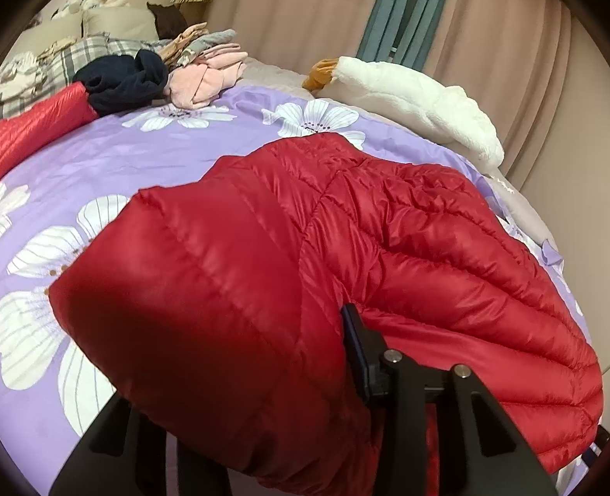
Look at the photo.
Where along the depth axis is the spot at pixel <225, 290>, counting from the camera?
2.9 inches

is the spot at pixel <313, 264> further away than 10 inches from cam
no

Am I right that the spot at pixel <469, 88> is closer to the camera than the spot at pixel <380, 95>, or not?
no

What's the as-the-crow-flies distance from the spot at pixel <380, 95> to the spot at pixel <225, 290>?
24.3 inches

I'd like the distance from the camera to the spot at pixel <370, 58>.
35.9 inches

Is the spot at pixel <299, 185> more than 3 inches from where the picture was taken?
yes

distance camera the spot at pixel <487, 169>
19.0 inches

